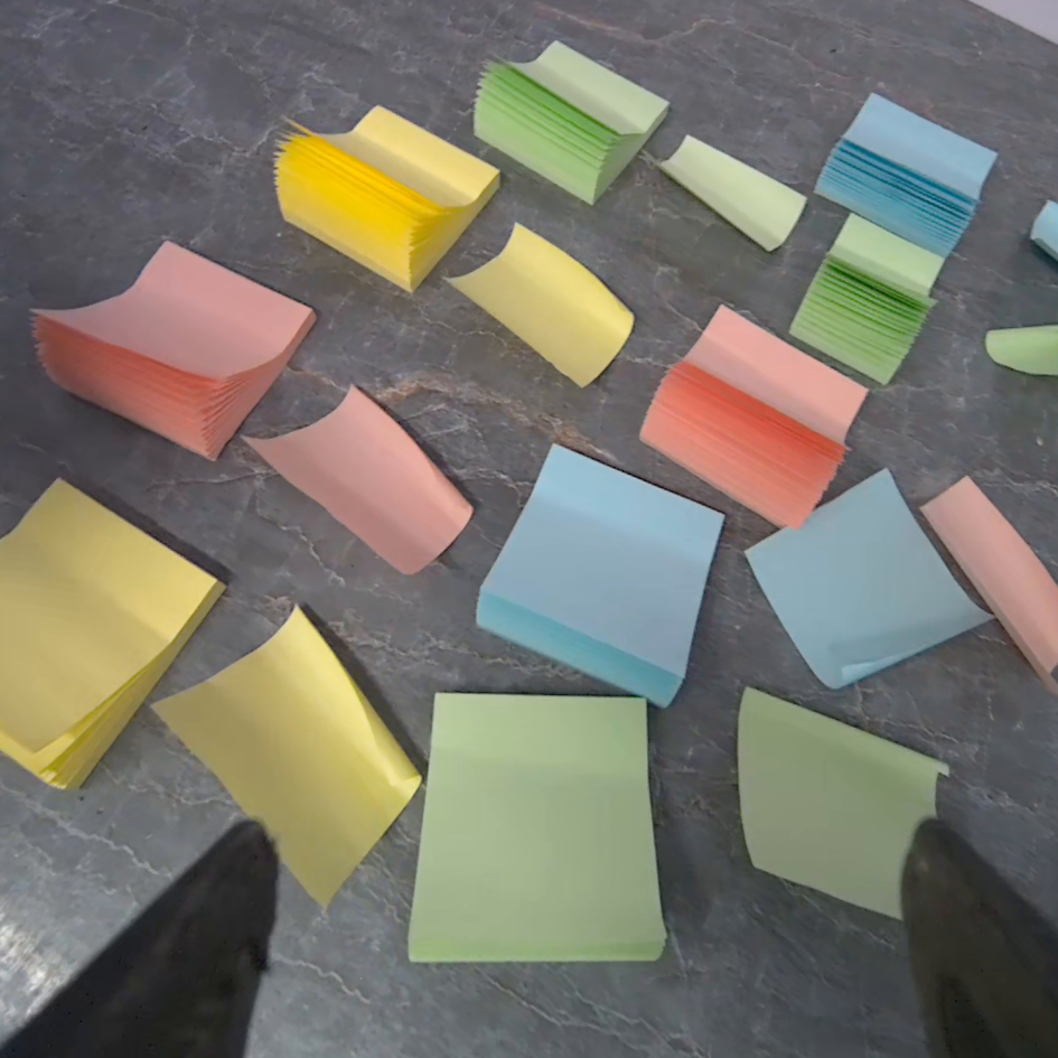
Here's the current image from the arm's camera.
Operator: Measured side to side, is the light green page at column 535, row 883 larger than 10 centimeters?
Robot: no
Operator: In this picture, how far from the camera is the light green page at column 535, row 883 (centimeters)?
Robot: 24.3 centimeters
